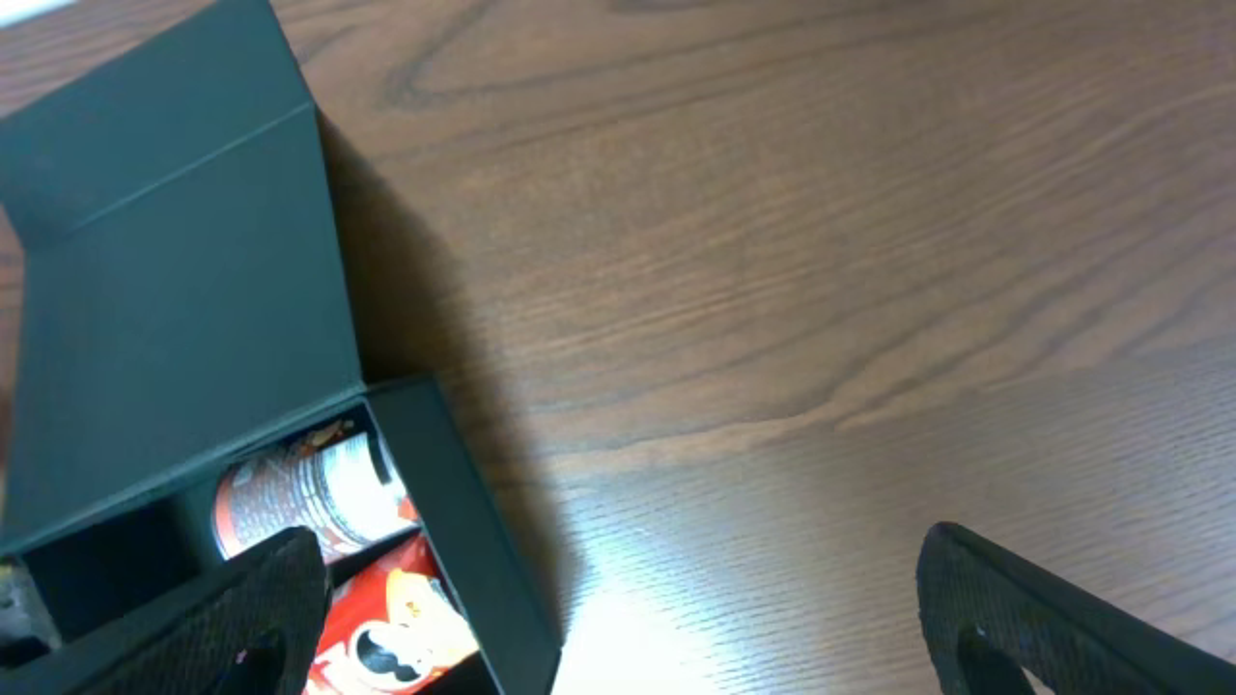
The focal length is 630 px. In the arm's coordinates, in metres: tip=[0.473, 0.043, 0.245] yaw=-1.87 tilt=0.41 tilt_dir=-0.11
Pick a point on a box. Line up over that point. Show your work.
Box: pixel (190, 358)
Spot straight below the gripper: (652, 396)
Error right in the image ≈ -0.229 m
Error up in the image ≈ 0.021 m
Image right, in the arm's axes = (cos(yaw), sin(yaw)) = (cos(-1.87), sin(-1.87)) = (-0.295, -0.956)
Image up, in the arm's axes = (-sin(yaw), cos(yaw)) = (0.956, -0.295)
Move = error right × image right + error up × image up = -0.229 × (-0.295, -0.956) + 0.021 × (0.956, -0.295) = (0.088, 0.213) m
Goal = tip + move = (0.473, 0.043) + (0.088, 0.213) = (0.561, 0.256) m
Length of the move = √(0.088² + 0.213²) = 0.230 m
Lined up to begin with (within 0.02 m)? 0.230 ≥ 0.02, so no
